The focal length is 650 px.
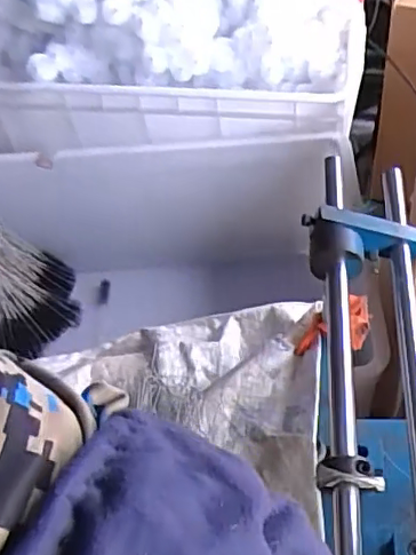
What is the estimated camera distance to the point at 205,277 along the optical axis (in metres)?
1.186

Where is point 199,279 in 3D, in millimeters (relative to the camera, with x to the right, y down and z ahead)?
(-12, 8, 1191)

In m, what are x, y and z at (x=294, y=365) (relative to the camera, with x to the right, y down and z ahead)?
(0.073, 0.074, 0.536)

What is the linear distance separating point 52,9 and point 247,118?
33.8cm

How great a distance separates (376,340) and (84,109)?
1.893 feet

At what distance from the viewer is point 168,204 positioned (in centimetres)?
108.1

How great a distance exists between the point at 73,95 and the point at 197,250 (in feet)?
1.012

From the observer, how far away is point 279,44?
1.050 m

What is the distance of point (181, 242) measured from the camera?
1.142 m

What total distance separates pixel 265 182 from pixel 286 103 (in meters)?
0.129

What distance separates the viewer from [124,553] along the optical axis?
0.162 m

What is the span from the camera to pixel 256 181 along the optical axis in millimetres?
1020

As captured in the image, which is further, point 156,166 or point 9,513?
point 156,166

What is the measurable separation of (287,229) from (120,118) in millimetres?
307

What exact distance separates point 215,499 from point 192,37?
953 mm

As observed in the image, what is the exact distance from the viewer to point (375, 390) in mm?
686

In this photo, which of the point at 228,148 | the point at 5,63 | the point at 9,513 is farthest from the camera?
the point at 5,63

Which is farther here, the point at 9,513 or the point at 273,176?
the point at 273,176

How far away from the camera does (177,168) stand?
101.5cm

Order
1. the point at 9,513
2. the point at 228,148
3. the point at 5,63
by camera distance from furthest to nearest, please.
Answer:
the point at 5,63, the point at 228,148, the point at 9,513

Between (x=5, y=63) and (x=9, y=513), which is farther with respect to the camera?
(x=5, y=63)

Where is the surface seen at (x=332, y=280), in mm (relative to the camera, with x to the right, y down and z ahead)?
(90, 4, 469)

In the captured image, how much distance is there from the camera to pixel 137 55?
40.19 inches
